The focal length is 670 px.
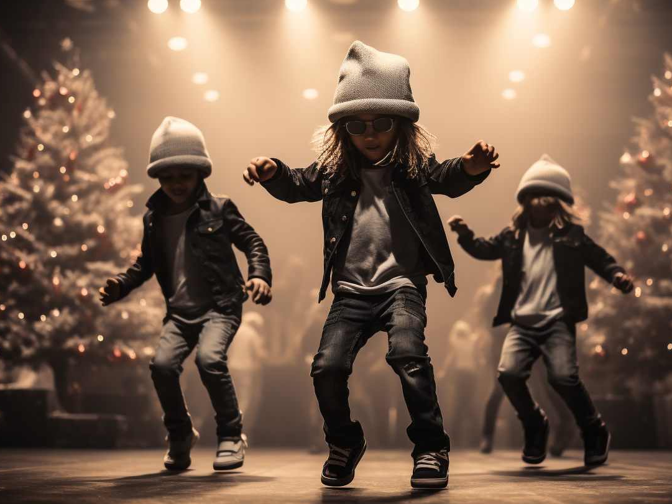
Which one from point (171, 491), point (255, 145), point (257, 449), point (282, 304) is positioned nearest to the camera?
point (171, 491)

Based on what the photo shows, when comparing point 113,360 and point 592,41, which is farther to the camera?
point 592,41

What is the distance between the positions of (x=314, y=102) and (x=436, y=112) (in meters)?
1.71

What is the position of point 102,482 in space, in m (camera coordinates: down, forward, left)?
(0.88, 2.61, 0.89)

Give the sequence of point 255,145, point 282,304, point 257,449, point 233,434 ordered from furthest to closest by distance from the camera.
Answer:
point 255,145, point 282,304, point 257,449, point 233,434

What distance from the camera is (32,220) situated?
6.83 m

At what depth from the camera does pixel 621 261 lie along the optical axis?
6950 mm

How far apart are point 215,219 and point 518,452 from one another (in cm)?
364

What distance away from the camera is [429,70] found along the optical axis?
9204 millimetres

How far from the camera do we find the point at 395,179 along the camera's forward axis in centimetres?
269

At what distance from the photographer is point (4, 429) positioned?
228 inches

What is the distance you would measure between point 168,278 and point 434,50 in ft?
21.7

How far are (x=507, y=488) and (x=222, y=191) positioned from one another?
7795 millimetres

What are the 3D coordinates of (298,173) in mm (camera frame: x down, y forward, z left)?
(-328, 2795, 154)

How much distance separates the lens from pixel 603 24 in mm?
8531

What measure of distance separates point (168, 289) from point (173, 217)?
0.37 metres

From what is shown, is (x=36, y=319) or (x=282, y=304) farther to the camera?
(x=282, y=304)

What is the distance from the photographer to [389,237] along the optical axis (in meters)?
2.60

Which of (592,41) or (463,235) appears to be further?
(592,41)

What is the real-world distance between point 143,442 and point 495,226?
221 inches

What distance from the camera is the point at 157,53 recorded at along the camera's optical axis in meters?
9.33

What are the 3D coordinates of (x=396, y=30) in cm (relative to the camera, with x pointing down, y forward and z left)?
(-289, 873, -79)

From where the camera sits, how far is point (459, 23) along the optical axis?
28.4 ft
